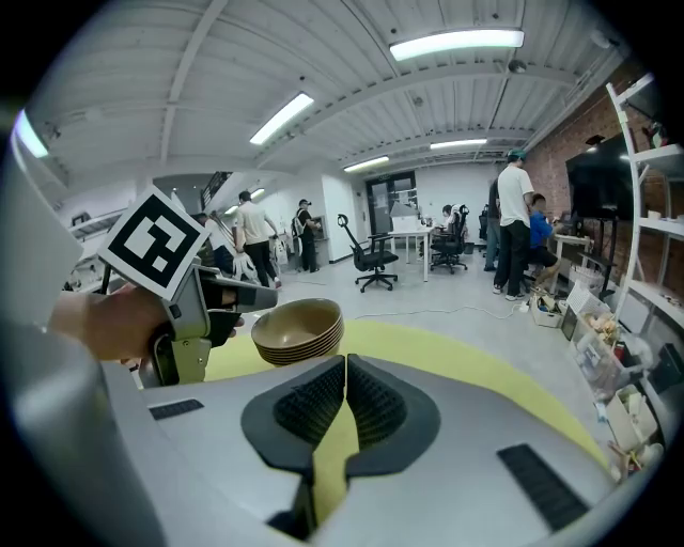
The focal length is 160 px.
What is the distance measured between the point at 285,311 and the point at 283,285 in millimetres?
3223

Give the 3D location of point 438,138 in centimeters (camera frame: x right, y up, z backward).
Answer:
(222.2, 327.6, -289.0)

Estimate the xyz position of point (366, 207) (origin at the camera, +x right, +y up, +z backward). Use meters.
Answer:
(0.750, 2.501, -5.769)

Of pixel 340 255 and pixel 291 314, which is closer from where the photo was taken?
pixel 291 314

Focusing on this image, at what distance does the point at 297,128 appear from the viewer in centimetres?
233.1

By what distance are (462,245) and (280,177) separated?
528.7 centimetres

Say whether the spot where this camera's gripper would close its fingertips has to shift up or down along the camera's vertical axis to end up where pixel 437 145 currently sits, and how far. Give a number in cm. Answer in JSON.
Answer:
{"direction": "up", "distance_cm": 294.7}

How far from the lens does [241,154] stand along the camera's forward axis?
9.054ft

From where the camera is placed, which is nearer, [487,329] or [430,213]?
[487,329]

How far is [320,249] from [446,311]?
3.695 metres

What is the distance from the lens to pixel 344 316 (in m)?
1.795

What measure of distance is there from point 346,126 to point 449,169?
3670 mm

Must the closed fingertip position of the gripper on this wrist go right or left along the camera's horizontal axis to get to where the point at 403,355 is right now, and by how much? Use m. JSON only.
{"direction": "right", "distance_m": 0.102}

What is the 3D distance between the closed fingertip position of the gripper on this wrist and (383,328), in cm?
24.5

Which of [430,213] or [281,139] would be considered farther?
[430,213]

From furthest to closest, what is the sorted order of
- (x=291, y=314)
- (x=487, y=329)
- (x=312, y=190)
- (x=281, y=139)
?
(x=312, y=190), (x=281, y=139), (x=487, y=329), (x=291, y=314)

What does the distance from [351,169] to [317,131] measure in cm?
148.4

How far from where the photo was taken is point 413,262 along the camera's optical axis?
11.836 feet

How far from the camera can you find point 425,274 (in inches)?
93.27

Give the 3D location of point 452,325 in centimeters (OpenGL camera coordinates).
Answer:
(100.4, -47.6, -133.5)

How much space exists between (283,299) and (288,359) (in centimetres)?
254.9

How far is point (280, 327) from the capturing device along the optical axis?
23.4cm

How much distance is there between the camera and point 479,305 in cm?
154.4

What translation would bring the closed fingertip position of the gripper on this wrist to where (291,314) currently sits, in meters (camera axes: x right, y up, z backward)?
(-0.080, -0.010, -0.140)

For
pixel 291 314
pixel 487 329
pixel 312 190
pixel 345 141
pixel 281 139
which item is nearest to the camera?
pixel 291 314

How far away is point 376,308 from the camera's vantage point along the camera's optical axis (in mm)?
1869

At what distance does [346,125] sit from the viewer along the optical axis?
101.90 inches
